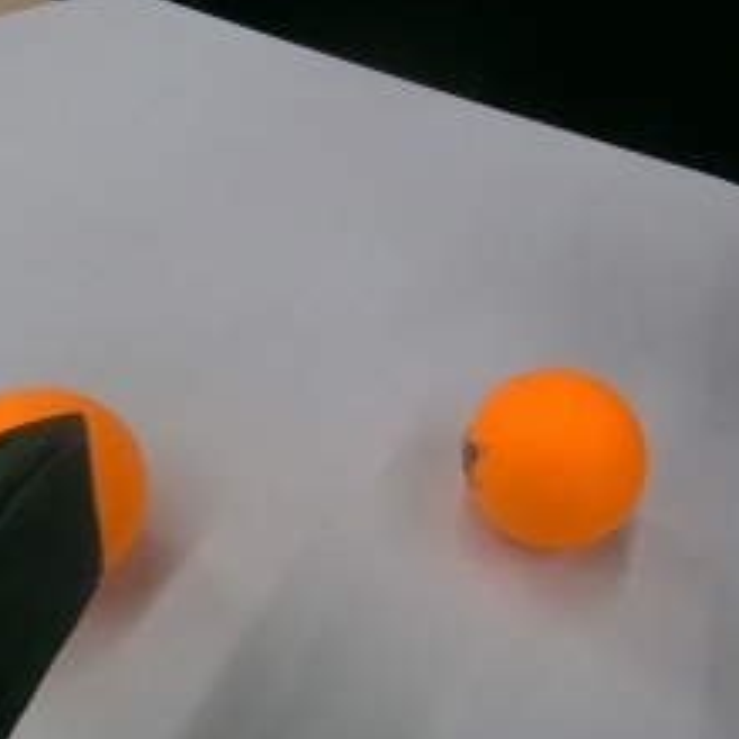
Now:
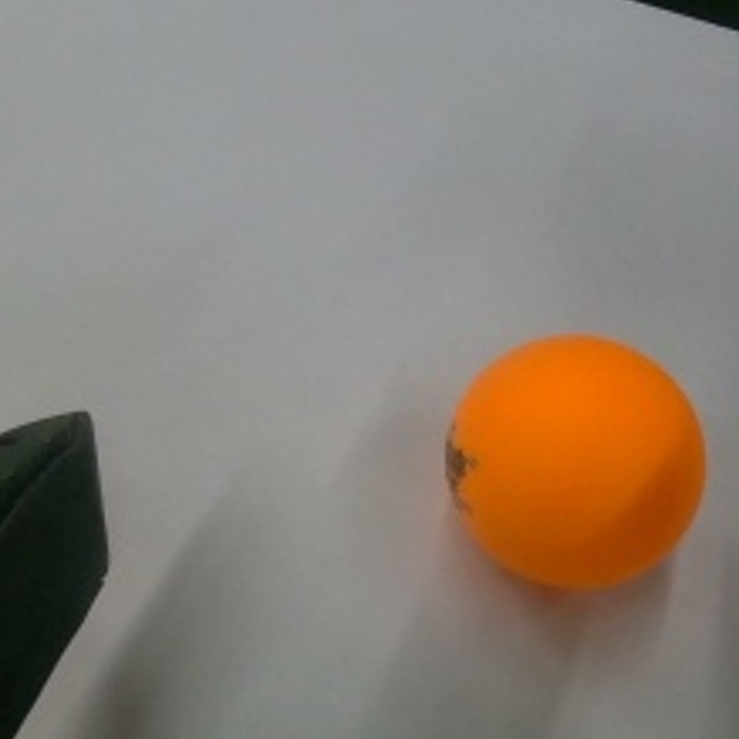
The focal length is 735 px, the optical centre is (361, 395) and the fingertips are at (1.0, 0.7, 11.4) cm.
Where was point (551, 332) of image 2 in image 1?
[541, 366]
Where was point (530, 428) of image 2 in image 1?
[525, 424]
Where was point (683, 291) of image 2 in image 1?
[642, 358]
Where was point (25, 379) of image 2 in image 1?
[141, 405]
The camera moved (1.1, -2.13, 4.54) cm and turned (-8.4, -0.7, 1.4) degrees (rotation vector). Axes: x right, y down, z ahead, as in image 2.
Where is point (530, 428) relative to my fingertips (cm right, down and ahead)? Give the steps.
Match in image 1: (525, 424)
Lens distortion: small
With the camera's turn undone = (525, 424) rotated by (8.4, 0.7, -1.4) degrees = (535, 312)
Parallax in y = 312 - 428 = -116 px
Pixels from centre = 312 - 395 = -83 px
Depth = (focal length * move down - pixels from centre * move ahead) / parallax = (735 * (-2.13) - (-83) * 4.54) / (-116) = (-1565.55 - (-376.82)) / (-116) = -1188.73 / (-116) = 10.2 cm
Right of the camera = (x - centre x) * depth / focal length = (530 - 361) * 10.2 / 735 = 2.3 cm
Down from the camera = (y - centre y) * depth / focal length = (428 - 395) * 10.2 / 735 = 0.5 cm
From the fingertips = (right, down, depth) - fingertips = (2.3, 0.5, 10.2) - (1.0, 0.7, 11.4) = (1.3, -0.2, -1.2) cm
Between the fingers? yes
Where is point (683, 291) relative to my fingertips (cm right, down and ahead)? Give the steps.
Match in image 1: (642, 358)
Lens distortion: small
With the camera's turn undone = (642, 358) rotated by (8.4, 0.7, -1.4) degrees = (656, 241)
Parallax in y = 241 - 291 = -50 px
Pixels from centre = 241 - 395 = -154 px
Depth = (focal length * move down - pixels from centre * move ahead) / parallax = (735 * (-2.13) - (-154) * 4.54) / (-50) = (-1565.55 - (-699.16)) / (-50) = -866.39 / (-50) = 17.3 cm
Right of the camera = (x - centre x) * depth / focal length = (683 - 361) * 17.3 / 735 = 7.6 cm
Down from the camera = (y - centre y) * depth / focal length = (291 - 395) * 17.3 / 735 = -2.4 cm
From the fingertips = (right, down, depth) - fingertips = (7.6, -2.4, 17.3) - (1.0, 0.7, 11.4) = (6.6, -3.1, 5.9) cm
Between the fingers? no
